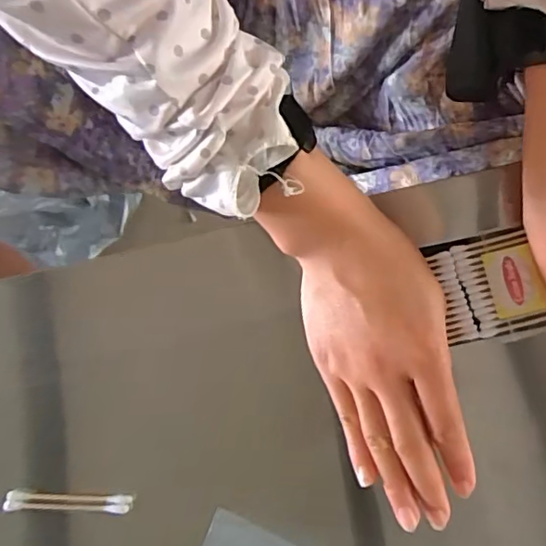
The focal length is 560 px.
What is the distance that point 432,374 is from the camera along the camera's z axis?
0.28 m

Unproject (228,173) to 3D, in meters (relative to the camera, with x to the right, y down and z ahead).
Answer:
(-0.018, -0.047, 0.263)

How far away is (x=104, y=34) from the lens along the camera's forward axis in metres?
0.23

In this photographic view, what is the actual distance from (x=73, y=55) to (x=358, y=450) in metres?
0.24

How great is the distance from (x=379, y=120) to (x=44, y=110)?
0.24m

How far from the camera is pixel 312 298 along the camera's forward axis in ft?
1.03

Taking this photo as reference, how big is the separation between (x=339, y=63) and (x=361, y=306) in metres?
0.17

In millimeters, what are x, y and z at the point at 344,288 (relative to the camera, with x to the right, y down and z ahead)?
(39, 7, 292)

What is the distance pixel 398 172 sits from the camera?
1.233ft

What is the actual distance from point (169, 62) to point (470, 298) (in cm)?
20.4

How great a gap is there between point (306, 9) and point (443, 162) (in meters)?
0.14

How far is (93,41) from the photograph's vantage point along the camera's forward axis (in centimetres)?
23.7

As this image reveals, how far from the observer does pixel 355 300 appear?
0.29 meters

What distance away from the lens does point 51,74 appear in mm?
418

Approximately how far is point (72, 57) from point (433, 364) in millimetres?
215

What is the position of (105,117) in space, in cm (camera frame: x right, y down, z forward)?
(-11.9, -11.9, 43.9)

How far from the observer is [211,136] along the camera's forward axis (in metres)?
0.25

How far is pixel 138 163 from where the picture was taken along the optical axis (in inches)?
17.70
